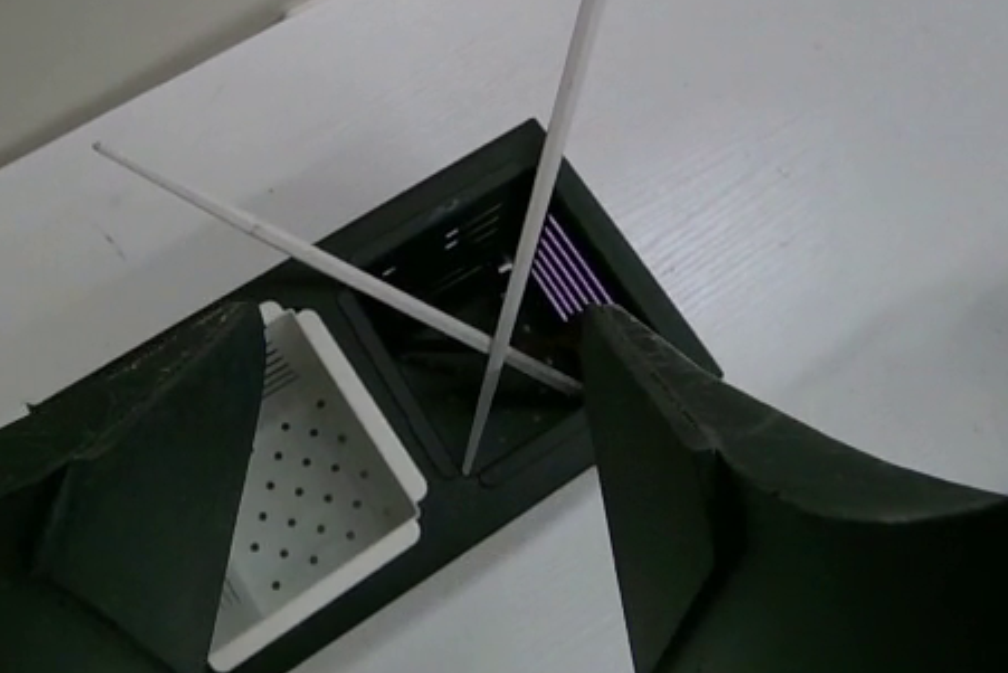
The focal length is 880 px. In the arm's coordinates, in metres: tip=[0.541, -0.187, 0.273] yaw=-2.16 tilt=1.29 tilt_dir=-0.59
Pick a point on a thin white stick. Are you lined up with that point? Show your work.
Thin white stick: pixel (537, 220)
Where the gripper would land, going straight down: (426, 442)
Error right in the image: about 0.037 m
Error up in the image: about 0.073 m
Image right, in the arm's axes = (cos(yaw), sin(yaw)) = (cos(-2.16), sin(-2.16)) = (-0.556, -0.831)
Image up, in the arm's axes = (-sin(yaw), cos(yaw)) = (0.831, -0.556)
Move = error right * image right + error up * image up = 0.037 * (-0.556, -0.831) + 0.073 * (0.831, -0.556) = (0.040, -0.071) m
Goal = tip + move = (0.541, -0.187) + (0.040, -0.071) = (0.581, -0.258) m
Distance to move = sqrt(0.040^2 + (-0.071)^2) = 0.081 m
Lined up (within 0.02 m)? 0.081 >= 0.02, so no
